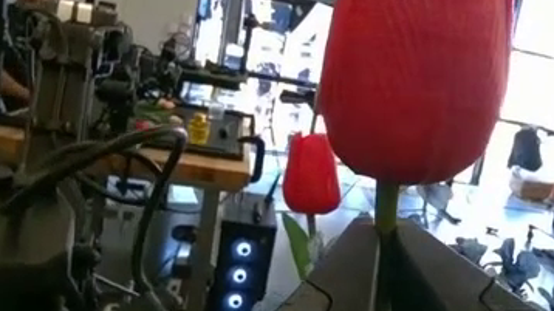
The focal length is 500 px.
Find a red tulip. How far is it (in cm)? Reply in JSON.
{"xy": [420, 45], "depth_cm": 9.1}
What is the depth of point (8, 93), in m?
1.481
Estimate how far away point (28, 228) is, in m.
0.280
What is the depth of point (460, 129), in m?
0.095
